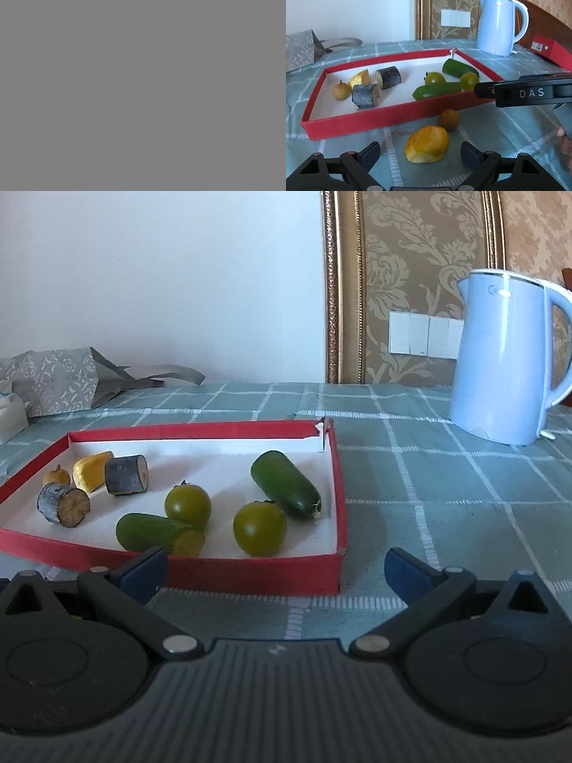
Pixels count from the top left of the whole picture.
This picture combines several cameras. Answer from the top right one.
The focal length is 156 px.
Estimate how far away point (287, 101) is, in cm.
24.3
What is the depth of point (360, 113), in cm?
16.8
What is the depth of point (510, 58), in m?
0.484
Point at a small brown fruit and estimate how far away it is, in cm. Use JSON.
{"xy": [449, 119], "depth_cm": 18.3}
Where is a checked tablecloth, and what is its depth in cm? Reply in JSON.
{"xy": [495, 126], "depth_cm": 19.9}
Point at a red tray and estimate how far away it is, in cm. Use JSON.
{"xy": [364, 120], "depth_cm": 17.7}
